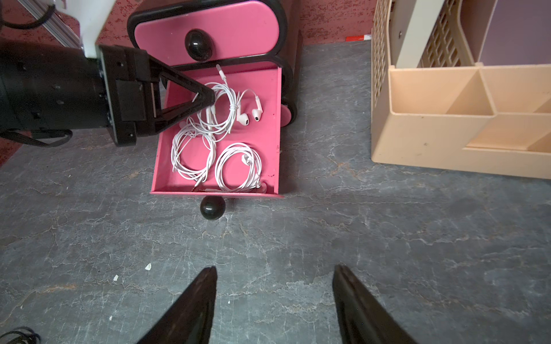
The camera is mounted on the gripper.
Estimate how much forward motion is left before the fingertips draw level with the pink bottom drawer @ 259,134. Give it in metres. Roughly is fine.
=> 0.20 m.
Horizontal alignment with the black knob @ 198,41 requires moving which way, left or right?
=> Left.
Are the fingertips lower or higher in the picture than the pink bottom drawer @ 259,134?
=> Lower.
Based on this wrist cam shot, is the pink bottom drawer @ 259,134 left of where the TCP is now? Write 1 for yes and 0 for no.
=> 1
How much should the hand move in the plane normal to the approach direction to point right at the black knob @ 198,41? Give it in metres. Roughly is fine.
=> Left: 0.08 m; up: 0.11 m.
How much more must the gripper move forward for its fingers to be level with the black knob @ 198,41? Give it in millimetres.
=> 182 mm.
